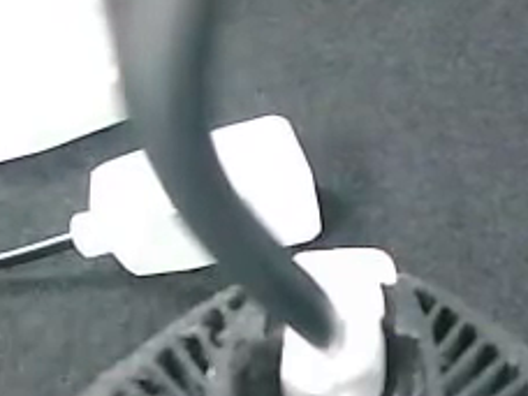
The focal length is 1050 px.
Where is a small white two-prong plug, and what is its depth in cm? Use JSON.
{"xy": [332, 380], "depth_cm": 11.7}
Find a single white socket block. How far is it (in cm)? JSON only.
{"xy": [269, 174], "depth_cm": 23.8}
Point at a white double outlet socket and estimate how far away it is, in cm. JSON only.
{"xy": [22, 40], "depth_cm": 27.0}
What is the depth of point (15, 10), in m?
0.275
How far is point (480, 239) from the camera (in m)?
0.239
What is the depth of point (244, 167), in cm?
23.8
